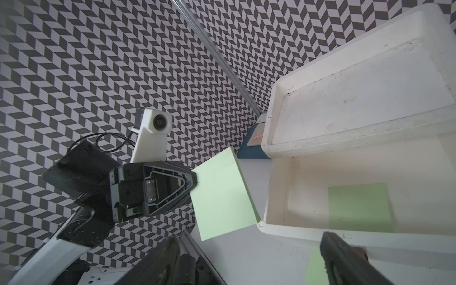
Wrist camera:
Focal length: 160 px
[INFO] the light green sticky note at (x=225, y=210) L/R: left
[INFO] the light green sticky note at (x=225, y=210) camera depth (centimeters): 16.9
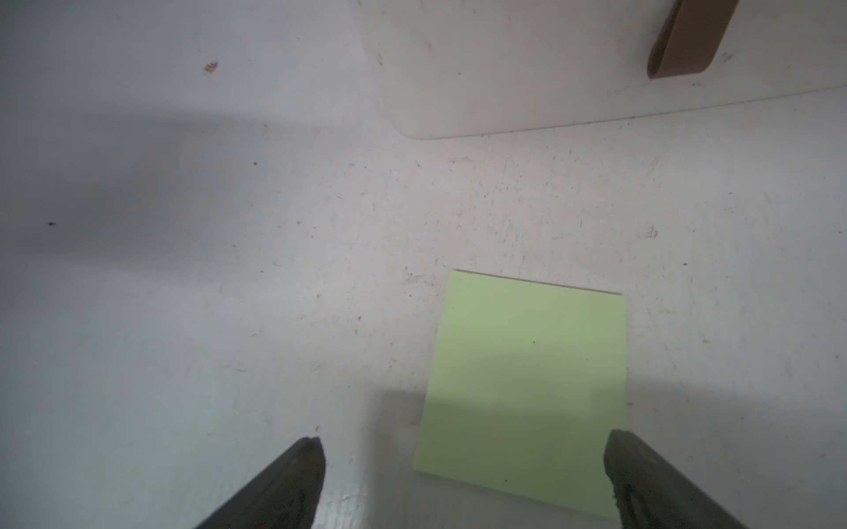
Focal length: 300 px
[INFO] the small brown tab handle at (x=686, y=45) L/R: right
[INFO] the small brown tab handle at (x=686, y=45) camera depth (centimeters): 11.1
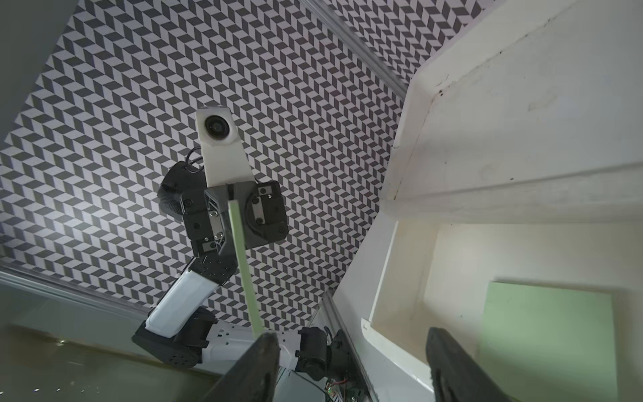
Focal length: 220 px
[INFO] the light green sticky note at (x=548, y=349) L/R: right
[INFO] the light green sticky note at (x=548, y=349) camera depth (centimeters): 14.5
